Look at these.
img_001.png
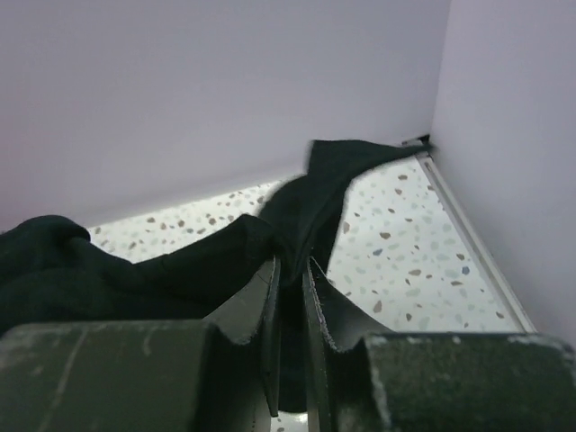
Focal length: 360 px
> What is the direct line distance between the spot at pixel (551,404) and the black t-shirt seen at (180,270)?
about 172 mm
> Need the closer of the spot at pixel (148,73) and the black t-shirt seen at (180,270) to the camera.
the black t-shirt seen at (180,270)
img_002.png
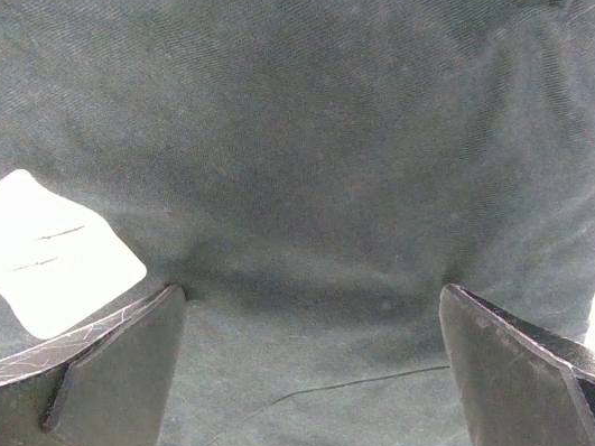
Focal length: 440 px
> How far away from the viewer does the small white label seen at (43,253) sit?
about 143 mm
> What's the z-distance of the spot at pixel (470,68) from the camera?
about 114 mm
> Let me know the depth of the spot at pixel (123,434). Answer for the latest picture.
about 102 mm
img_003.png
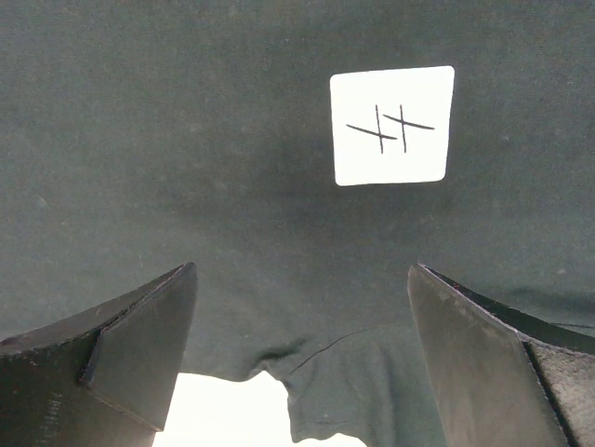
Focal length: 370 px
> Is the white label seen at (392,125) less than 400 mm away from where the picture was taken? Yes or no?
yes
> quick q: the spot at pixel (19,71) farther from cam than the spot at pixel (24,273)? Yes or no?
no
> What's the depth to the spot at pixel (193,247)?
about 203 mm
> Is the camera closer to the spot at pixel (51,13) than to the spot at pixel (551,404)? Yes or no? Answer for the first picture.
no
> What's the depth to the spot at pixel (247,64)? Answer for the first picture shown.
about 602 mm
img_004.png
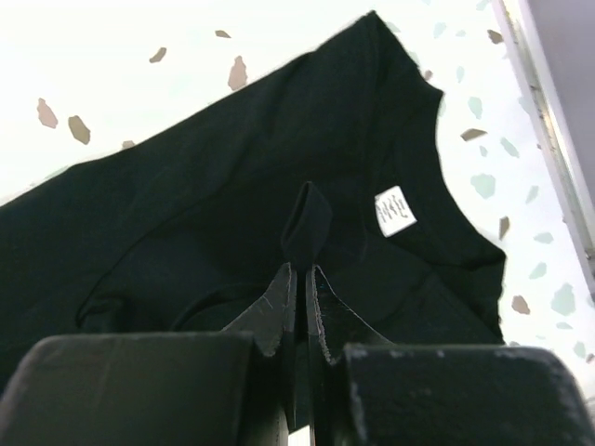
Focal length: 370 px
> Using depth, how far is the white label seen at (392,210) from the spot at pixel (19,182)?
about 267 mm
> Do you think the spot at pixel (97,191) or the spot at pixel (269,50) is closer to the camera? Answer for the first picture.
the spot at pixel (269,50)
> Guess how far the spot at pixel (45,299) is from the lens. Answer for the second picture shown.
about 153 mm
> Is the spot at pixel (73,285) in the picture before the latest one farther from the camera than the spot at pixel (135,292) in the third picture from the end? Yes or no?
yes
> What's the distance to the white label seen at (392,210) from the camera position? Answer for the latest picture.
about 270 mm
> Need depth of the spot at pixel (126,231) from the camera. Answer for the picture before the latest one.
about 202 mm
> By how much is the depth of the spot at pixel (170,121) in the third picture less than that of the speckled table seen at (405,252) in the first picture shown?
452 mm
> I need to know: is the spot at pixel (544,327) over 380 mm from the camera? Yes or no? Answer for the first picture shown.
yes
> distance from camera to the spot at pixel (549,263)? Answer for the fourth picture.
about 290 mm
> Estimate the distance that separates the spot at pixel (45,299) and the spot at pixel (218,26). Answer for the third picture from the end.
about 109 mm
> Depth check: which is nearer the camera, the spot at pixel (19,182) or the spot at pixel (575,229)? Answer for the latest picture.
the spot at pixel (19,182)
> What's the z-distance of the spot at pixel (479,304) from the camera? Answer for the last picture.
about 275 mm
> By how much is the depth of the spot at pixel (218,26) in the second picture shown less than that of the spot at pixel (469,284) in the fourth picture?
163 mm
